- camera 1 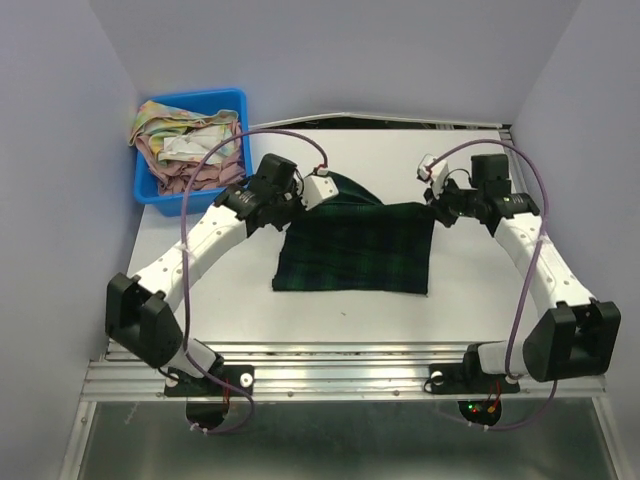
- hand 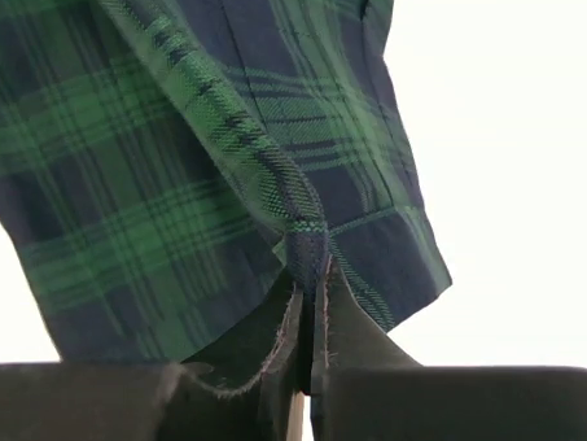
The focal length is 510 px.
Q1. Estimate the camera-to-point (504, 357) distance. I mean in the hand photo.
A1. around 33.6 cm

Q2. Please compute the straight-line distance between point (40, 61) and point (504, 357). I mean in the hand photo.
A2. around 31.7 cm

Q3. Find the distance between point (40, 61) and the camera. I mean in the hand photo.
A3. around 22.1 cm

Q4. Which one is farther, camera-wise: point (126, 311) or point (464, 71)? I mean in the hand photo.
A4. point (464, 71)

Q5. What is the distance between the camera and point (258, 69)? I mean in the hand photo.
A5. around 21.2 cm

